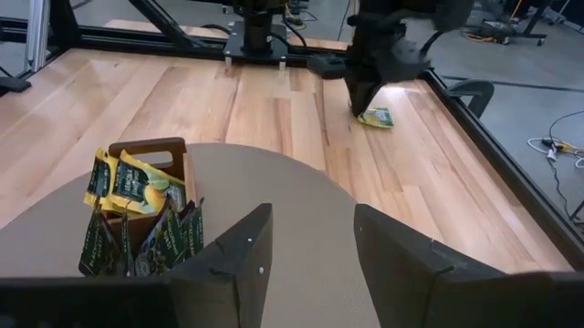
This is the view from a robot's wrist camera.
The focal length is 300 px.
The distance separating the yellow sachet at pixel column 142, row 183 from the fingertips is 216 millimeters.
